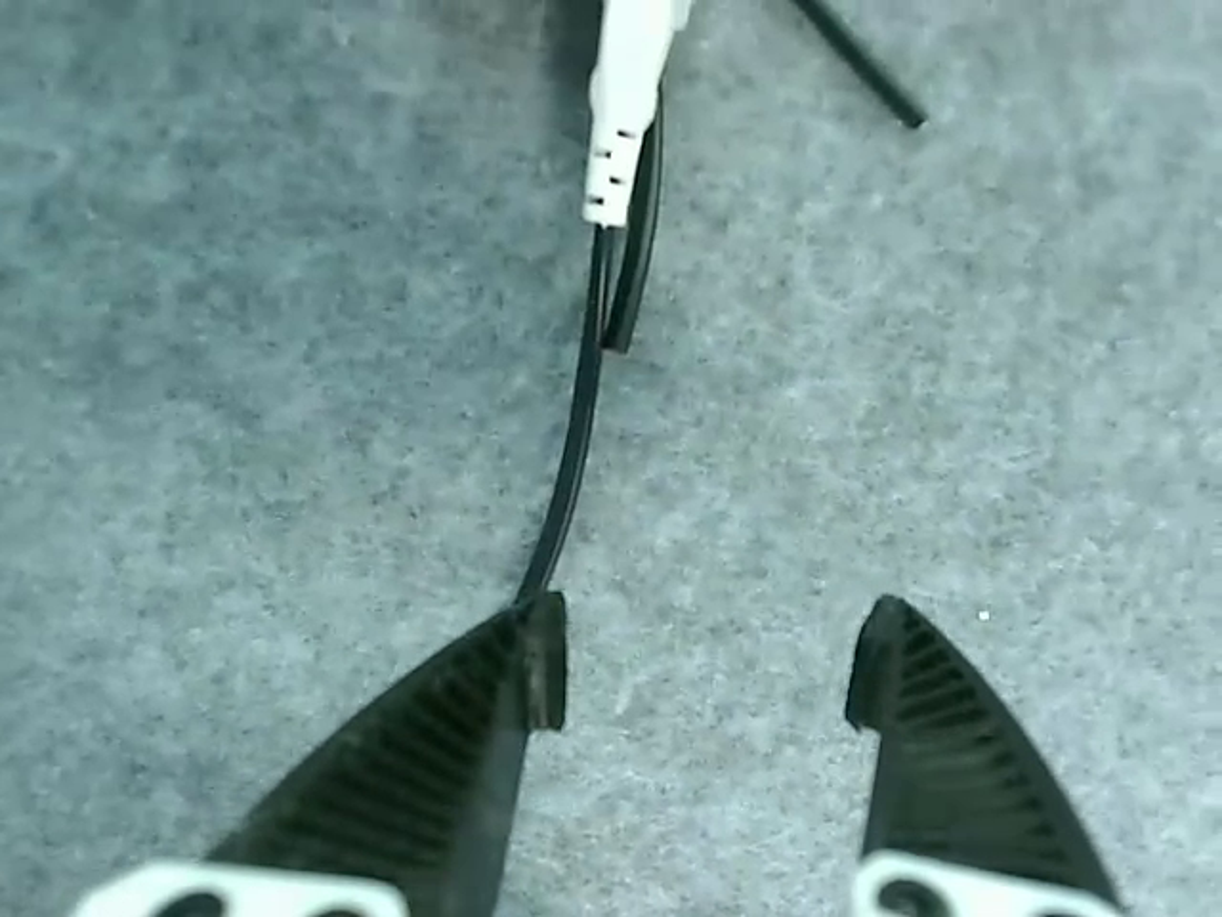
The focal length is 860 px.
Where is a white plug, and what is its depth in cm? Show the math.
Location: (632, 77)
Edges: (589, 96), (653, 115)
Span in the image = √((653 − 589)² + (115 − 96)²) = 67 px
Physical span ≈ 1.0 cm
Depth = focal length × physical span / span in the image = 860 × 1.0 / 67 = 12.8 cm
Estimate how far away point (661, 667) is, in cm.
17.3
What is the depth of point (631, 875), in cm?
18.1
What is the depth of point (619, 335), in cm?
15.8
